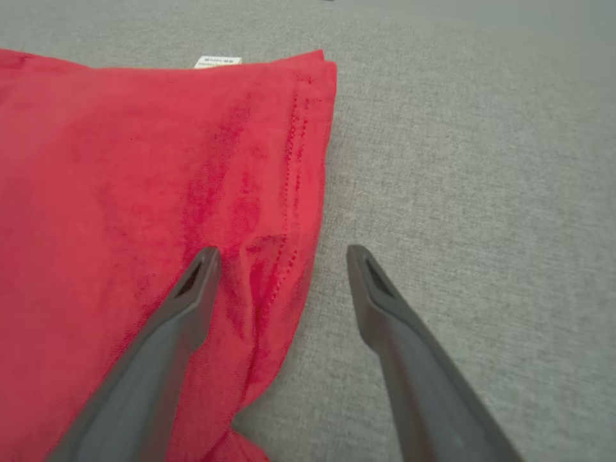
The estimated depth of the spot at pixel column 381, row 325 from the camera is 8.2 cm.
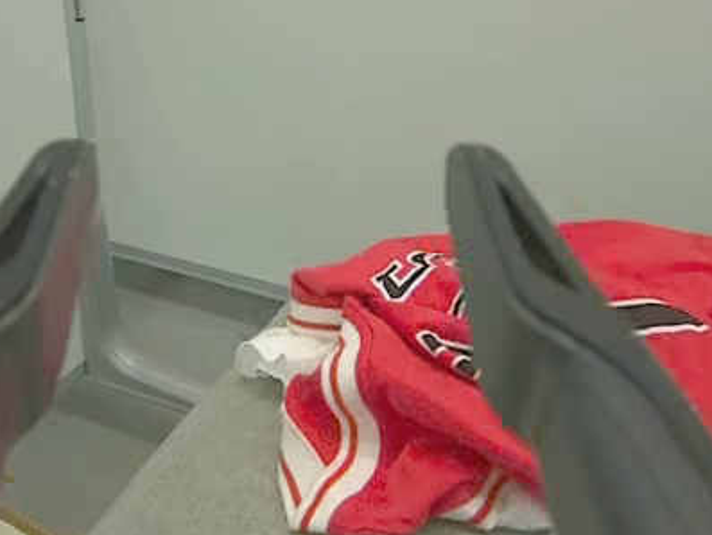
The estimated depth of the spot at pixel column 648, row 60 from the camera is 77.5 cm.
